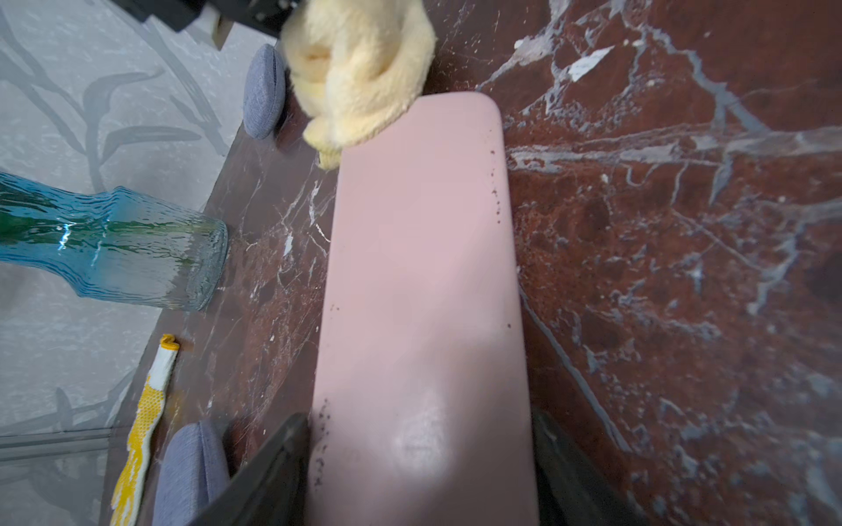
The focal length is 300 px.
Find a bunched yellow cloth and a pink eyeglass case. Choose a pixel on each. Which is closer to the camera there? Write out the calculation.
Bunched yellow cloth: pixel (359, 68), depth ≈ 12.3 cm
Pink eyeglass case: pixel (422, 295), depth ≈ 9.6 cm
Compare the depths: 9.6 < 12.3
Answer: pink eyeglass case
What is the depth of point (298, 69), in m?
0.14
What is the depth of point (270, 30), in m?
0.14
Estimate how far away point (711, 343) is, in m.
0.08
